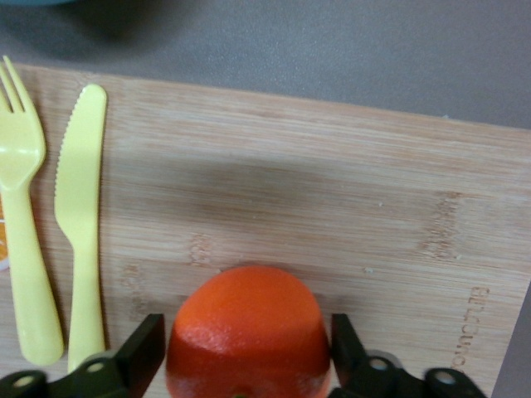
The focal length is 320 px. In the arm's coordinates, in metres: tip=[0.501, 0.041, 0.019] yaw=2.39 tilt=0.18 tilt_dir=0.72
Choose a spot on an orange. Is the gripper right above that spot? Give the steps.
Orange: pixel (244, 336)
Going straight down, the gripper lands at: (249, 310)
Offset right in the picture ≈ 0.002 m
Offset up in the picture ≈ 0.023 m (as if seen from straight overhead; perspective puts the point's pixel below the landing spot)
Picture right, in the arm's axes = (cos(yaw), sin(yaw)) = (cos(2.39), sin(2.39)) = (-0.731, 0.683)
Picture up, in the arm's axes = (-sin(yaw), cos(yaw)) = (-0.683, -0.731)
Move = offset right × picture right + offset up × picture up = 0.002 × (-0.731, 0.683) + 0.023 × (-0.683, -0.731) = (-0.017, -0.015) m
Goal = tip + move = (0.501, 0.041) + (-0.017, -0.015) = (0.484, 0.026) m
Length of the move = √((-0.017)² + (-0.015)²) = 0.023 m
Lined up (within 0.02 m)? 0.023 ≥ 0.02, so no
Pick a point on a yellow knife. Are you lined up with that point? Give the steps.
Yellow knife: pixel (84, 224)
Going straight down, the gripper lands at: (249, 310)
Offset right in the picture ≈ -0.082 m
Offset up in the picture ≈ 0.052 m
Picture right, in the arm's axes = (cos(yaw), sin(yaw)) = (cos(2.39), sin(2.39)) = (-0.731, 0.683)
Picture up, in the arm's axes = (-sin(yaw), cos(yaw)) = (-0.683, -0.731)
Move = offset right × picture right + offset up × picture up = -0.082 × (-0.731, 0.683) + 0.052 × (-0.683, -0.731) = (0.024, -0.094) m
Goal = tip + move = (0.501, 0.041) + (0.024, -0.094) = (0.525, -0.053) m
Length of the move = √(0.024² + (-0.094)²) = 0.097 m
Lined up (within 0.02 m)? 0.097 ≥ 0.02, so no
